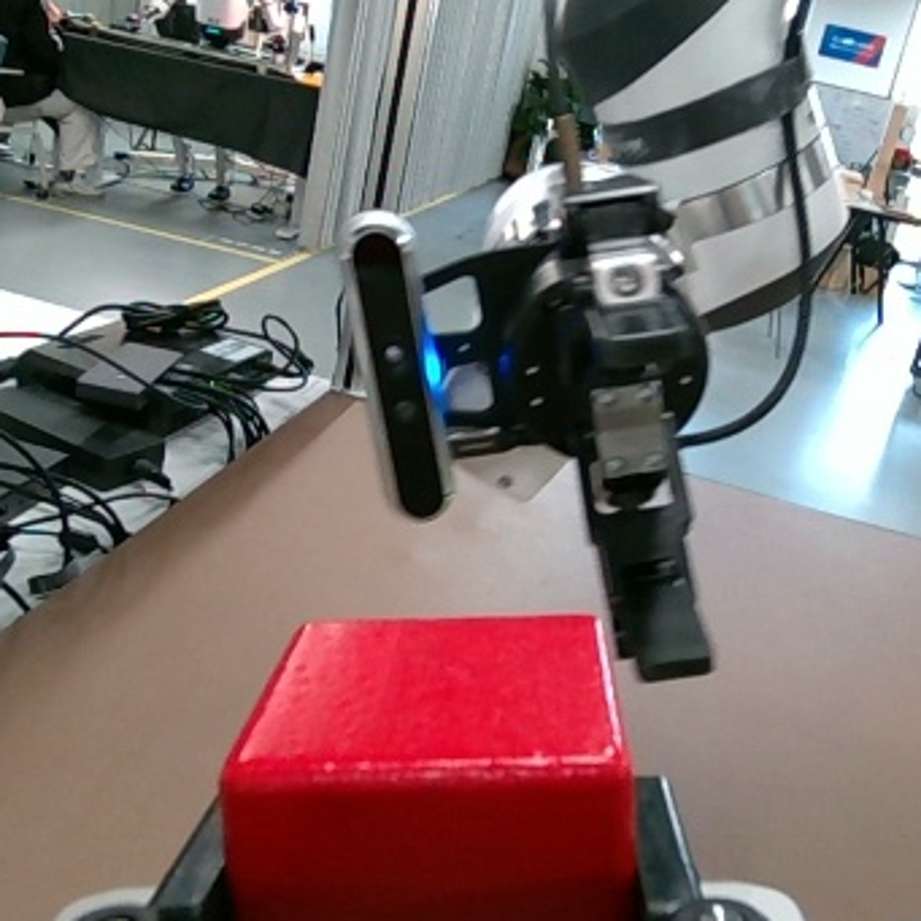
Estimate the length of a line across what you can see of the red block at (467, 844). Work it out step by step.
Actual size ≈ 5.0 cm
Opposite edges: (225, 844), (633, 844)
Size in the image = 633 - 225 = 408 px
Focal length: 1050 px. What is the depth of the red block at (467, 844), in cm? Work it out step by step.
Distance from the camera = focal length × actual size / size in the image = 1050 × 5.0 / 408 = 12.9 cm
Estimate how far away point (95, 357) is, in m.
1.171
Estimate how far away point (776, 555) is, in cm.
122.1
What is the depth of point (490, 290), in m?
0.401
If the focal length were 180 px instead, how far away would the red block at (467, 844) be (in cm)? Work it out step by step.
Distance from the camera = focal length × actual size / size in the image = 180 × 5.0 / 408 = 2.2 cm
